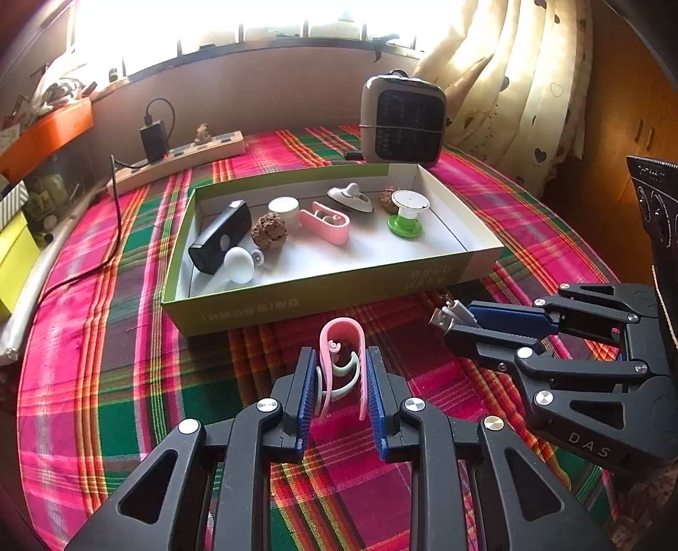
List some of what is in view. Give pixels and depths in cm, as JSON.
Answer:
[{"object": "green box", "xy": [297, 297], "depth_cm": 14.7}, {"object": "pink clip", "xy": [341, 335], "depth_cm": 12.5}, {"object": "green-based spool", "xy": [407, 212], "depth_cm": 21.2}, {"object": "power strip", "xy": [178, 161], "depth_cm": 32.2}, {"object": "small heater", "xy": [403, 123], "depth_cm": 27.7}]

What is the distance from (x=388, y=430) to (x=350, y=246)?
16.1 centimetres

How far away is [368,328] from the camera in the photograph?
0.536 ft

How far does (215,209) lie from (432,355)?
23.3 cm

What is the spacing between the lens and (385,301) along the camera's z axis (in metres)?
0.178

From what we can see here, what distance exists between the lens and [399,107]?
0.263m

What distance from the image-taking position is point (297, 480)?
102mm

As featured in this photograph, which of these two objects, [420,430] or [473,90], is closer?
[420,430]

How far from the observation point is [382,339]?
0.521ft

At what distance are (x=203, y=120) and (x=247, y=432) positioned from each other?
23.69 inches

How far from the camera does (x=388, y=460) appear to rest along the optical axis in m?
0.065

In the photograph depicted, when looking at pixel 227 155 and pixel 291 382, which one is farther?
pixel 227 155

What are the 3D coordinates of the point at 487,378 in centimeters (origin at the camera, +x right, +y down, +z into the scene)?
(9.4, 5.7, 14.0)

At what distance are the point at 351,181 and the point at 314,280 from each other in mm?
159

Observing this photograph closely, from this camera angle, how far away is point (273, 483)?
100 millimetres

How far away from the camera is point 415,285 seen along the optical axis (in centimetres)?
17.0

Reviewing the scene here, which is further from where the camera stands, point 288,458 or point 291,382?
point 291,382

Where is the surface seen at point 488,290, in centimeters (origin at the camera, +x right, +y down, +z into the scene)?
(12.3, 0.2, 19.1)
